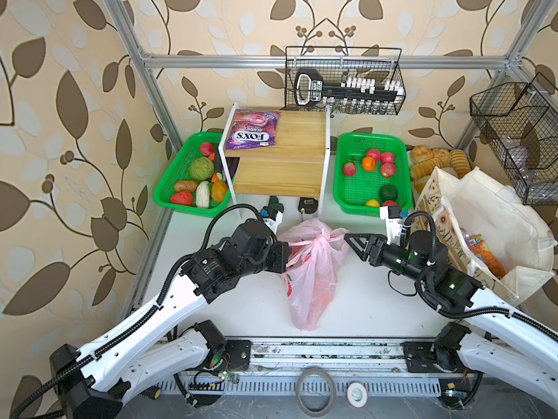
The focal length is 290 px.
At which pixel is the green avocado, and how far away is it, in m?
(386, 193), 1.028 m
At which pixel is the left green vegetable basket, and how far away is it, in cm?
(196, 183), 106.7 cm
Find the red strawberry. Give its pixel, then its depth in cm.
(180, 197), 99.7 cm
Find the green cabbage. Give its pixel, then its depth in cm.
(201, 168), 105.8 cm
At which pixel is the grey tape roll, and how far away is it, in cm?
(321, 369), 74.5 cm
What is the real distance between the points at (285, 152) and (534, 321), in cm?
61.2
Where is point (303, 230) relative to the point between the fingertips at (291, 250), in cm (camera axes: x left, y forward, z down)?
-3.2, 4.2, -4.4
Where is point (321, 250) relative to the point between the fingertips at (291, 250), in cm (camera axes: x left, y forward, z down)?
-7.5, -4.2, -1.2
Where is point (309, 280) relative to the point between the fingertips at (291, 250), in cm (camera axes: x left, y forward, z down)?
-4.6, -4.3, 6.1
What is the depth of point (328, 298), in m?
0.796
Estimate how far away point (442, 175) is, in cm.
77.0
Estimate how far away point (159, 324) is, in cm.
44.2
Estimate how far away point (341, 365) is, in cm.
74.2
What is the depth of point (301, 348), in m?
0.769
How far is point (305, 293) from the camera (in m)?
0.710
